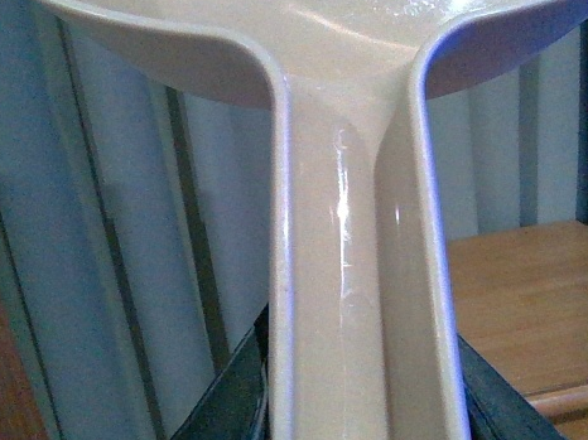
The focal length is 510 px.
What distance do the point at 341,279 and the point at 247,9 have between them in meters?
0.12

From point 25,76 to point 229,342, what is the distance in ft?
1.63

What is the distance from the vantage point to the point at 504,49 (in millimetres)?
103

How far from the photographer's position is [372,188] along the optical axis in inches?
3.97

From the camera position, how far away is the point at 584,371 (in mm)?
474

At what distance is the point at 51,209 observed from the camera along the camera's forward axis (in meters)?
0.75

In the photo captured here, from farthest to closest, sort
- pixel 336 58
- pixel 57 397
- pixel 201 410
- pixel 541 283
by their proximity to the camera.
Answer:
pixel 57 397 → pixel 541 283 → pixel 336 58 → pixel 201 410

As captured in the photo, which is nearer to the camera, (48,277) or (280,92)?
(280,92)

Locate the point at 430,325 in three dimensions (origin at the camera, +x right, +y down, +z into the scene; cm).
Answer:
(2.0, 1.6, 7.4)

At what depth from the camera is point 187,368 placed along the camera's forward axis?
2.737 feet

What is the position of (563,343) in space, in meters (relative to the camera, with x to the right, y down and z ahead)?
(0.283, 0.130, 0.521)

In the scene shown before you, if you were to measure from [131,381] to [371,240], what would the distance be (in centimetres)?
85.2

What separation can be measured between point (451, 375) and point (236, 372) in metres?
0.03

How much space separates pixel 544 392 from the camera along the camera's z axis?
0.46 m

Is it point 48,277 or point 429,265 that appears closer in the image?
point 429,265

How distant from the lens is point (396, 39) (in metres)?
0.16

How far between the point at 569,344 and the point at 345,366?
0.52 metres

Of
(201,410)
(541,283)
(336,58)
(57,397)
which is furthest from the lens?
(57,397)

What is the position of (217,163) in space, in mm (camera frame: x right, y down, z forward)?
(-110, -82, 732)

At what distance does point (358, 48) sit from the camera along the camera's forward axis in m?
0.16

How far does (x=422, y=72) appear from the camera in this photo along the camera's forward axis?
0.09m

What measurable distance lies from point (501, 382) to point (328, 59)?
119 mm
